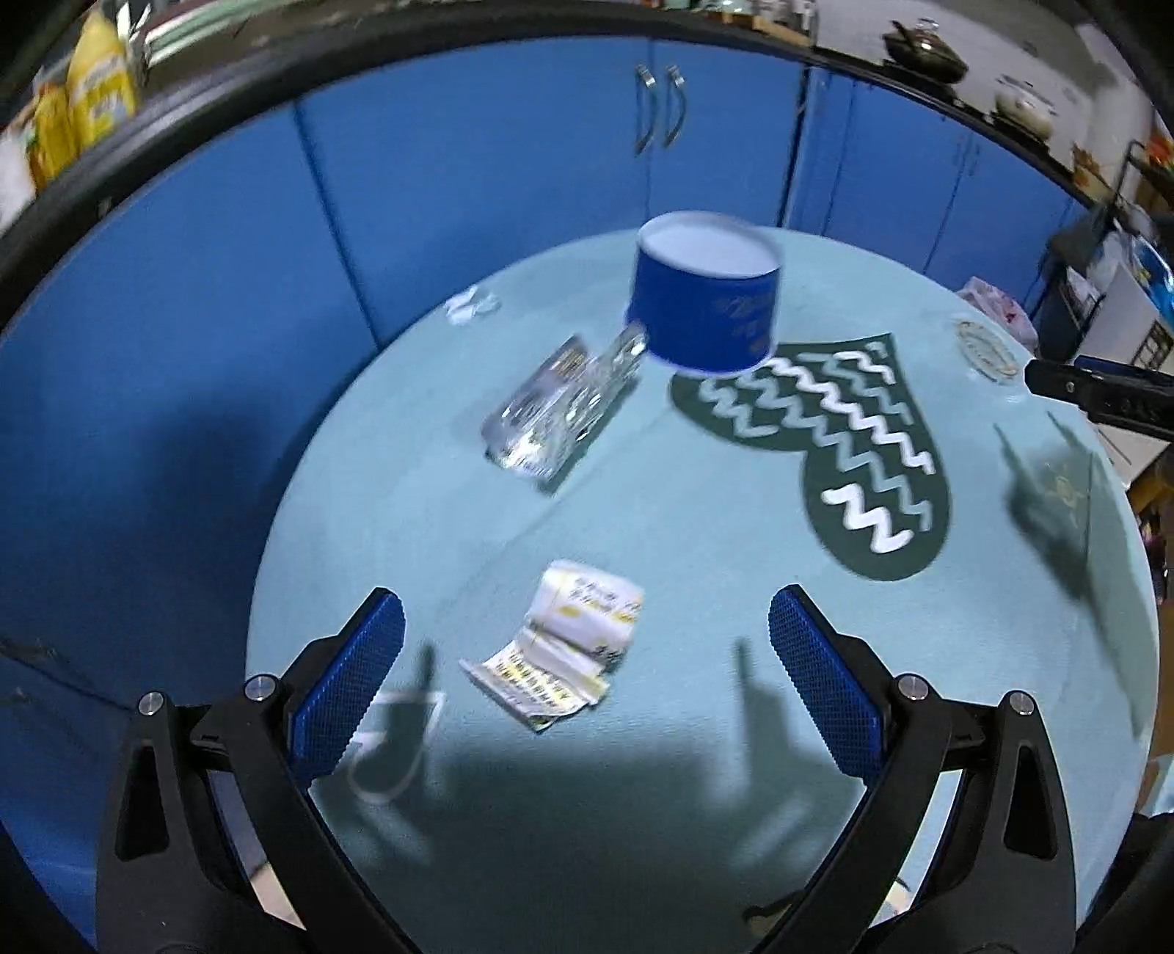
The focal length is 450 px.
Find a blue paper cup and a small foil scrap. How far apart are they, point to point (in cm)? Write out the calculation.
Blue paper cup: at (706, 269), depth: about 17.3 cm
Small foil scrap: at (532, 435), depth: about 15.3 cm
Difference in the image plane: about 10.1 cm
Depth difference = 17.3 - 15.3 = 2.0 cm
Straight-line distance = sqrt(difference in the image plane^2 + depth difference^2) = sqrt(10.1^2 + 2.0^2) = 10.3 cm
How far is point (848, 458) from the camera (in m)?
0.177
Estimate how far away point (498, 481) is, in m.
0.177
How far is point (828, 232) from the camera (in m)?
1.217
